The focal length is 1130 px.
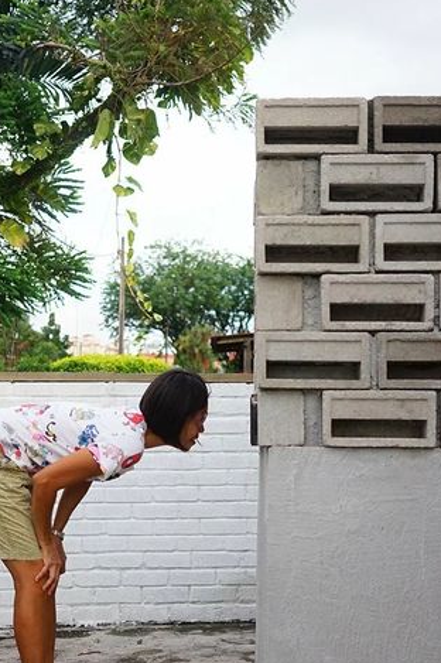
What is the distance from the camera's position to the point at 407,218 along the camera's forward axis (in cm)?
335

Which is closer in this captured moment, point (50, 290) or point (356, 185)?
point (356, 185)

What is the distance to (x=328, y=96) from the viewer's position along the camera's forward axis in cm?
339

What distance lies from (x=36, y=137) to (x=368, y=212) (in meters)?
10.1

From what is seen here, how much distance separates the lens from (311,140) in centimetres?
344

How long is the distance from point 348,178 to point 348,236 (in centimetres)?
17

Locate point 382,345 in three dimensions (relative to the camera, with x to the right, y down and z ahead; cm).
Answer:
(47, 4, 332)

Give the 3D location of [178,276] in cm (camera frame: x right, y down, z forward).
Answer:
(-166, -218, 4499)

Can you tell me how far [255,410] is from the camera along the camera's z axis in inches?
139

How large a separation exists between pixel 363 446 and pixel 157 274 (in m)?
42.7

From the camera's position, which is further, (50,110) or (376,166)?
(50,110)

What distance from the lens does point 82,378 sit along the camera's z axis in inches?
221

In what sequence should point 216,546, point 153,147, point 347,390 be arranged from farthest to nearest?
1. point 153,147
2. point 216,546
3. point 347,390

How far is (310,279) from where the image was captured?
3368 millimetres

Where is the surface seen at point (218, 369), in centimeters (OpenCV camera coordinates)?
(-5, 94, 2768)

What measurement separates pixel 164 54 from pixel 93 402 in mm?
8439

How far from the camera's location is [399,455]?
3.30m

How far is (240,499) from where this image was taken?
5597 millimetres

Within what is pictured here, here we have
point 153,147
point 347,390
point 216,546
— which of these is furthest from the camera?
point 153,147

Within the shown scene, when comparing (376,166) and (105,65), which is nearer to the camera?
(376,166)

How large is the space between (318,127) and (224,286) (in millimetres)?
41498

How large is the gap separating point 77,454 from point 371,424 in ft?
2.88

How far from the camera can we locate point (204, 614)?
5.52m
